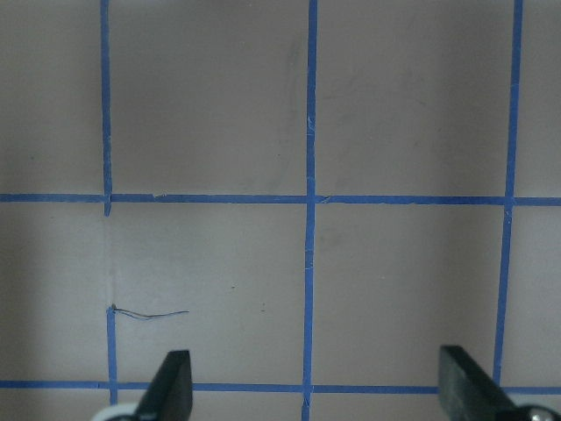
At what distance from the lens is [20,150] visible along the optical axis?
0.491 metres

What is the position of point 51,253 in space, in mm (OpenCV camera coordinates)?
(-285, 51, 504)

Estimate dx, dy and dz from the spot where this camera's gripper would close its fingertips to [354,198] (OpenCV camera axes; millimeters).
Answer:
(76, -74, 333)

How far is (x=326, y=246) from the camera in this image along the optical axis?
500 millimetres

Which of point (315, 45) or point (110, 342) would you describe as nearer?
point (315, 45)

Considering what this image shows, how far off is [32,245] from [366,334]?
0.430 metres

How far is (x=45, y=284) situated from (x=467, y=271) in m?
0.525

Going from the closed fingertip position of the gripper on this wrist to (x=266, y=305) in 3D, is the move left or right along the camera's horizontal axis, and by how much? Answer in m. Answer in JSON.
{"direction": "left", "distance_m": 0.030}

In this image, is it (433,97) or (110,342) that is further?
(110,342)

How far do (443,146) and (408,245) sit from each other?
125 mm

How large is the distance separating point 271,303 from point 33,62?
0.406 m

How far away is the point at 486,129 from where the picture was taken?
1.580ft

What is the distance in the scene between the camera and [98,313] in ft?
1.676

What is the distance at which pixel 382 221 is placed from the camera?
495mm

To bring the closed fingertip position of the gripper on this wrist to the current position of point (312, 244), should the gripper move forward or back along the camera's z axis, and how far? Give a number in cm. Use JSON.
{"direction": "forward", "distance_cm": 33.9}

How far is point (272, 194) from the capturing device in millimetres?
494

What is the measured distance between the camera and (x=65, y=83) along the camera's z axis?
1.582ft

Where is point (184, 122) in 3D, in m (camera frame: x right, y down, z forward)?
(-0.115, -0.107, 0.485)

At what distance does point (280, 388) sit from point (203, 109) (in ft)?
1.183

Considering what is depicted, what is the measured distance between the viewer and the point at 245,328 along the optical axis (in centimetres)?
51.2

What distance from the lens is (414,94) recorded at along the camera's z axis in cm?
47.9

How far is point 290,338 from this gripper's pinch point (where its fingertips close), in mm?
366

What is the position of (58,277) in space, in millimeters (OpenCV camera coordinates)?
(-278, 82, 507)

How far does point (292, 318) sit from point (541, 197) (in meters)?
0.336
